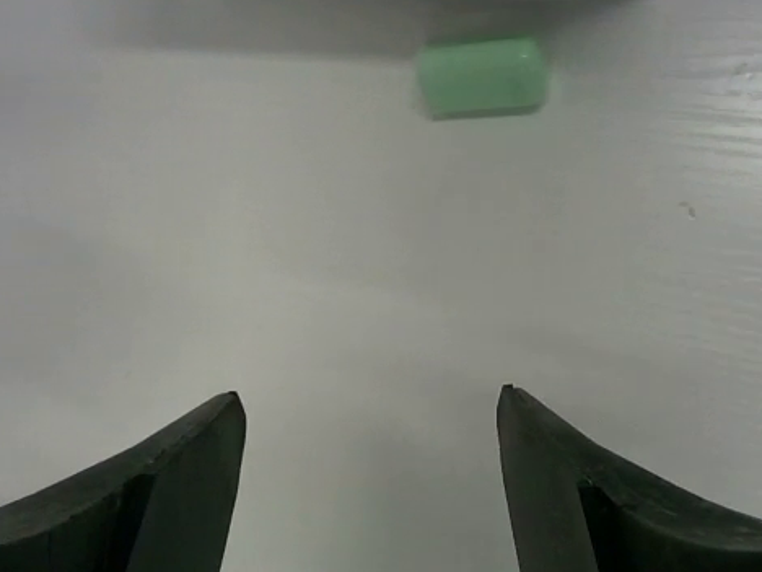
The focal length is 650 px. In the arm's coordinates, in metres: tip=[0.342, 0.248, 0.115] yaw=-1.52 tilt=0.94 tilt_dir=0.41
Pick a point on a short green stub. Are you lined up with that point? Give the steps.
Short green stub: pixel (477, 77)
Going straight down, the gripper lands at: (485, 373)
Offset right in the image ≈ 0.004 m
Offset up in the image ≈ 0.098 m
Image right, in the arm's axes = (cos(yaw), sin(yaw)) = (cos(-1.52), sin(-1.52)) = (0.051, -0.999)
Image up, in the arm's axes = (-sin(yaw), cos(yaw)) = (0.999, 0.051)
Move = offset right × image right + offset up × image up = 0.004 × (0.051, -0.999) + 0.098 × (0.999, 0.051) = (0.098, 0.001) m
Goal = tip + move = (0.342, 0.248) + (0.098, 0.001) = (0.440, 0.249) m
Distance to move = √(0.098² + 0.001²) = 0.098 m
Lined up (within 0.02 m)? 0.098 ≥ 0.02, so no
